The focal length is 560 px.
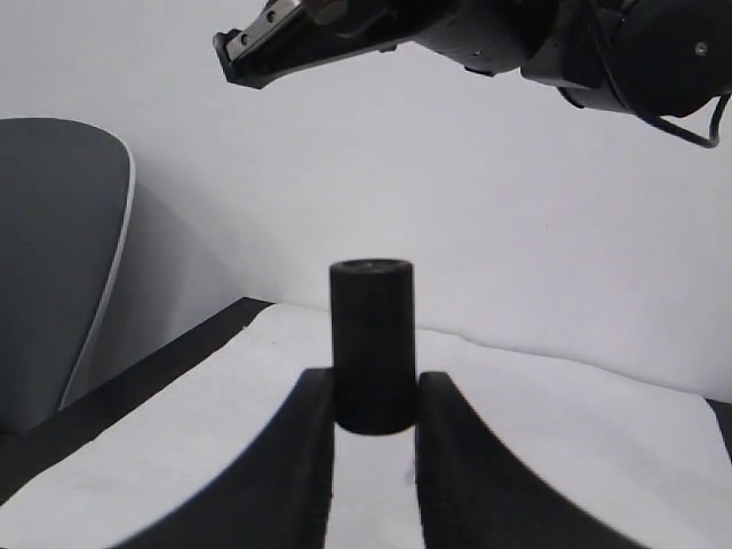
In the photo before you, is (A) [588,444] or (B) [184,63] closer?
(A) [588,444]

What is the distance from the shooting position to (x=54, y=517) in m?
0.438

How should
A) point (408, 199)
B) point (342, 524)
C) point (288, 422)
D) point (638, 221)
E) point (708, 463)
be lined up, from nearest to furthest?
point (288, 422) → point (342, 524) → point (708, 463) → point (638, 221) → point (408, 199)

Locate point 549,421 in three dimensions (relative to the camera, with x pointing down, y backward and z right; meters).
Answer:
(0.187, -0.618, 0.198)

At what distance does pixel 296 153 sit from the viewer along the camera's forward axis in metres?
0.756

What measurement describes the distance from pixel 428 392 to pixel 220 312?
75.7cm

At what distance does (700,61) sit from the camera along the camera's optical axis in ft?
0.828

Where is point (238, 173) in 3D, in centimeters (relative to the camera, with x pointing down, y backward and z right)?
(-10.8, -79.7, -18.1)

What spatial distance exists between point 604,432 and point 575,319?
152 mm

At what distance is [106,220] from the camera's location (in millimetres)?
719

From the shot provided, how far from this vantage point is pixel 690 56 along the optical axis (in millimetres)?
253

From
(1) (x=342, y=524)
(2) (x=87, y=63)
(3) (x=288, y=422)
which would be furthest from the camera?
(2) (x=87, y=63)

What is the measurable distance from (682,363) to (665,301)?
0.270ft

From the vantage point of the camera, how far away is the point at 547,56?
27.3cm

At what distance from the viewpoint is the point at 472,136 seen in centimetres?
67.2

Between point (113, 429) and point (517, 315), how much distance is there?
1.598 ft

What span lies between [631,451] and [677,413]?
0.116m

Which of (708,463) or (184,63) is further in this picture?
(184,63)

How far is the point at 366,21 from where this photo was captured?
17.8 centimetres

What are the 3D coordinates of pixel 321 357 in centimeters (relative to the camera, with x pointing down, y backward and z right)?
(13.6, -71.5, -5.7)

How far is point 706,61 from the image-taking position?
0.252m

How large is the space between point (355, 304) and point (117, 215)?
0.676 meters
